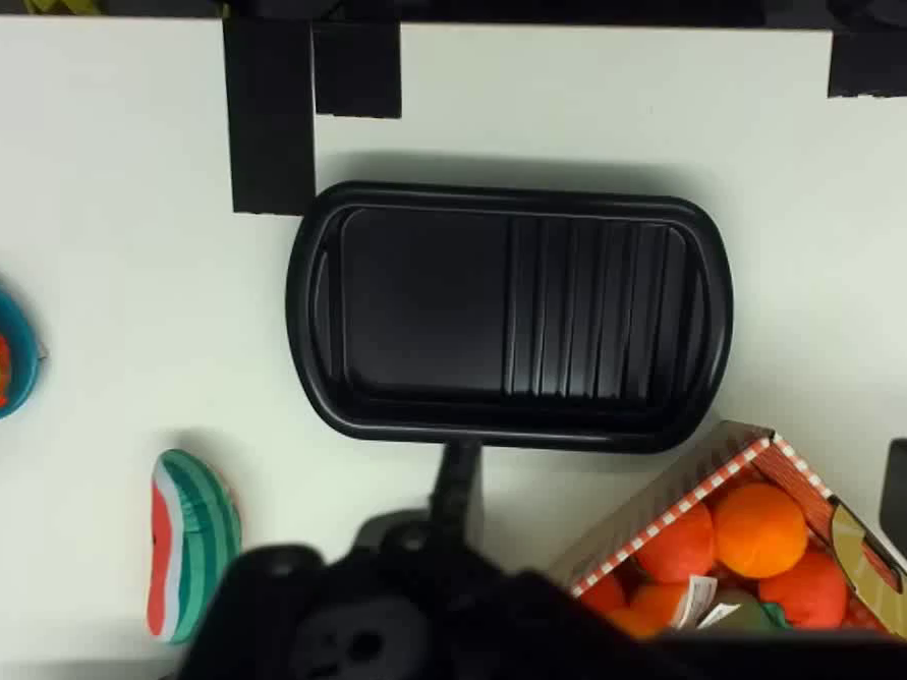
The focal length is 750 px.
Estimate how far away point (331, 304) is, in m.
0.446
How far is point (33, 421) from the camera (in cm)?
48.5
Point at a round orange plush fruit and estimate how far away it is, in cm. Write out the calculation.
Position in the image: (760, 532)
Edge pixels: (754, 484), (766, 577)
Span in the image = √((766 - 754)² + (577 - 484)²) = 94 px
True span ≈ 5.5 cm
Distance = focal length × true span / span in the image = 750 × 5.5 / 94 = 43.9 cm
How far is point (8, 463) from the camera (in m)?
0.493
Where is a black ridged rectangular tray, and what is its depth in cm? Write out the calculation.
Position in the image: (512, 314)
Edge pixels: (287, 306), (730, 328)
Span in the image = √((730 - 287)² + (328 - 306)²) = 444 px
True span ≈ 25.8 cm
Distance = focal length × true span / span in the image = 750 × 25.8 / 444 = 43.6 cm
